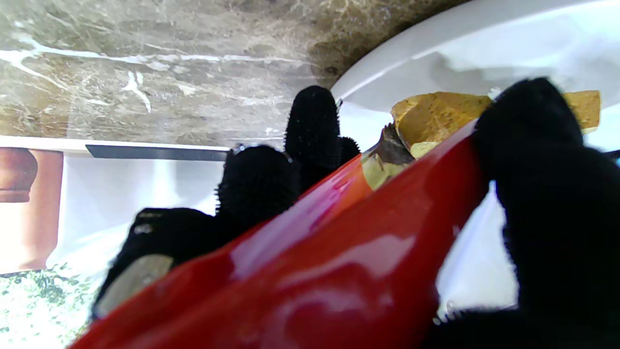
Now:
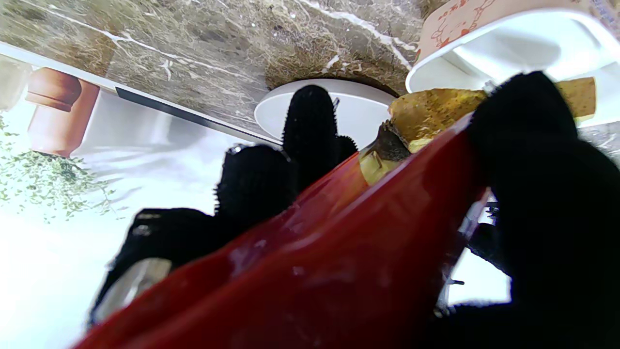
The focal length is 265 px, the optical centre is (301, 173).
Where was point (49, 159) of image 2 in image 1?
[17, 279]
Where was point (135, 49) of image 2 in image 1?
[64, 68]
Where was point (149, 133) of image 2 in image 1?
[150, 194]
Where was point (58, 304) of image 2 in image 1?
out of view
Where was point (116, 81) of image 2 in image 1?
[75, 137]
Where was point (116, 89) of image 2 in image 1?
[87, 148]
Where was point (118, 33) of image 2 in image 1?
[9, 41]
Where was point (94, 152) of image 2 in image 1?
[79, 247]
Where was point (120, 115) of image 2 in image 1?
[103, 183]
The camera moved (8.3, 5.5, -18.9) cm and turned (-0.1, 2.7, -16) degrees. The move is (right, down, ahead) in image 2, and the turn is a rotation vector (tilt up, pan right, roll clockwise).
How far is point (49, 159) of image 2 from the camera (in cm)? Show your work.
Match in image 1: (17, 279)
Lens distortion: too large to triangulate
Estimated depth ≈ 50.5 cm
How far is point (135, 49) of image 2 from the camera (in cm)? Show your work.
Match in image 1: (64, 68)
Lens distortion: small
Corrected for the turn = (64, 68) rotated by (0.1, -2.7, 16) degrees = (81, -3)
Parallax in x = 81 - 135 = -54 px
Pixels from centre = 81 - 301 = -220 px
Depth = (focal length * move right - pixels from centre * move ahead) / parallax = (265 * 8.3 - (-220) * (-18.9)) / (-54) = (2199.5 - 4158) / (-54) = -1958.5 / (-54) = 36.3 cm
